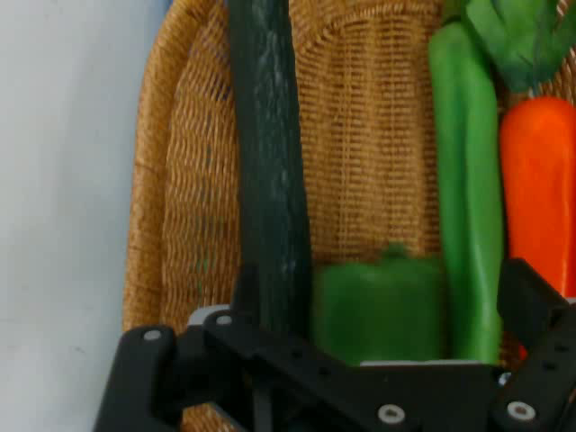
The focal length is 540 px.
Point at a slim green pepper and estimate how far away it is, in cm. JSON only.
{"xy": [467, 180], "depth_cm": 28.7}
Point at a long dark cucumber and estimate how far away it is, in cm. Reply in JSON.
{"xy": [268, 180], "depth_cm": 28.6}
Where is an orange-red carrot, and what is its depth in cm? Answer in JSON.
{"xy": [540, 189], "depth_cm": 27.2}
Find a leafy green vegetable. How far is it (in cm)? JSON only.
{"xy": [522, 37], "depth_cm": 27.8}
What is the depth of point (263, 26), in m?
0.285
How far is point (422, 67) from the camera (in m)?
0.335
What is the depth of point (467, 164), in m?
0.288
